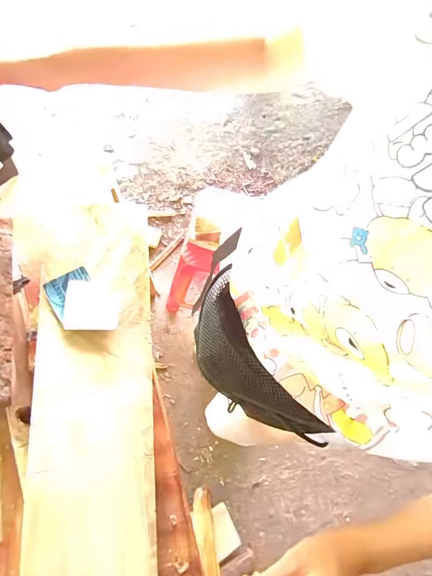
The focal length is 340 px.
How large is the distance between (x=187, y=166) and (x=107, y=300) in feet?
3.994

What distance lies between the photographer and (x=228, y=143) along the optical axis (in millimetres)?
1508

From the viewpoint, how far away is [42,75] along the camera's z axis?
305mm

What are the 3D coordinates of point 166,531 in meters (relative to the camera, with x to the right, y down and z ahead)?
(-0.056, 0.264, 0.384)

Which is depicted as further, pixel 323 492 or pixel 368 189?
pixel 323 492

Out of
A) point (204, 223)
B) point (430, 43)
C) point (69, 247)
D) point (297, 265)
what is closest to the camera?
point (430, 43)

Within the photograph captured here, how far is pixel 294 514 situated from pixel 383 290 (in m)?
1.262

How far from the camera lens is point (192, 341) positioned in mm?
1338

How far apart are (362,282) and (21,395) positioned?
0.387 m

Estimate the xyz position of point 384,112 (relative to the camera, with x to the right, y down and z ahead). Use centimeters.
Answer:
(9.9, -10.4, 19.7)

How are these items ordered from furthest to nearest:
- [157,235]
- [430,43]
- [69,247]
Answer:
[157,235], [69,247], [430,43]

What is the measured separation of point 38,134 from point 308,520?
69.55 inches

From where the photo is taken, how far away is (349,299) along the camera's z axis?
0.231m

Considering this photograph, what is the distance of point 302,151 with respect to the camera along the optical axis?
153.6 centimetres

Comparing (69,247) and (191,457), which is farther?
(191,457)

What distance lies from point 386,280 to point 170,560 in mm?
376

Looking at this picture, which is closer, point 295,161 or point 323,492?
point 323,492

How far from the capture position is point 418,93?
0.180 m

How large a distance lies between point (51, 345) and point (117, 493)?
176mm

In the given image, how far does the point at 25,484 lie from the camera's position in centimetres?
35.3

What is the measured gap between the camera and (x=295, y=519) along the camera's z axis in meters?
1.198

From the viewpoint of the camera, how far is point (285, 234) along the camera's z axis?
30.2cm

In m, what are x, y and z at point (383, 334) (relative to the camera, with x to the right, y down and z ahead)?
(0.103, 0.027, 0.215)
